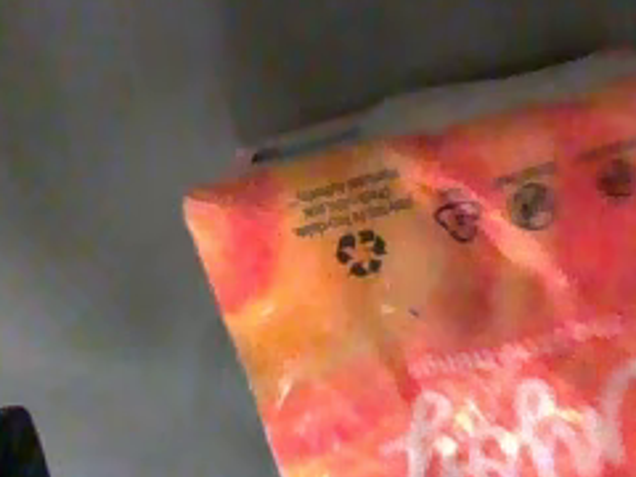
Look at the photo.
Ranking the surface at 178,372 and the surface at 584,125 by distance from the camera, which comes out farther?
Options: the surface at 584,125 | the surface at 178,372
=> the surface at 178,372
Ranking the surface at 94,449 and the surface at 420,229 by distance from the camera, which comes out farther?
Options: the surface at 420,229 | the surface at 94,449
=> the surface at 94,449
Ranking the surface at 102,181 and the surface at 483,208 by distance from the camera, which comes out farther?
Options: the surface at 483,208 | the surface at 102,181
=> the surface at 102,181
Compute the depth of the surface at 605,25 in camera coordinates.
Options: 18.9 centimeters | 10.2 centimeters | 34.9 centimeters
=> 10.2 centimeters
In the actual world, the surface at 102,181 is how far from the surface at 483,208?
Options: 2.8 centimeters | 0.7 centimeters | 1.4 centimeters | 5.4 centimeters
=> 5.4 centimeters
